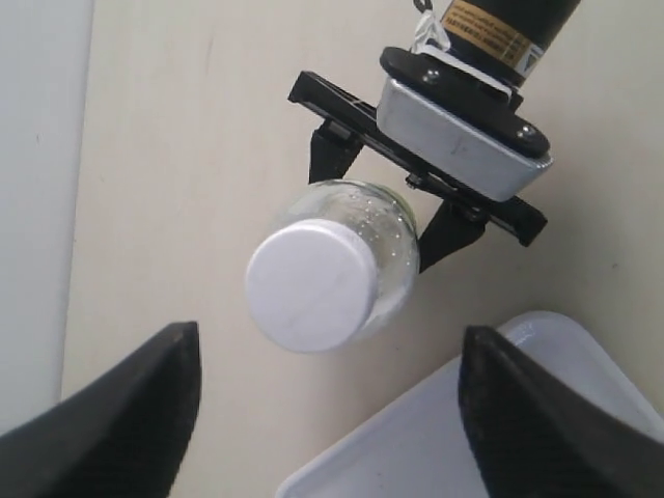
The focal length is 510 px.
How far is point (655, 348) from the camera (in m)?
0.299
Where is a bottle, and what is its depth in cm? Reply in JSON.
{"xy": [333, 274], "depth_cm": 14.3}
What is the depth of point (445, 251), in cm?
29.4
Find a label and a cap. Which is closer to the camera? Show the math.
Label: at (464, 20), depth ≈ 25.5 cm
Cap: at (312, 275), depth ≈ 14.5 cm
Comparison: 14.5 < 25.5
Closer to the camera: cap
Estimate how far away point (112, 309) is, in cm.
43.9
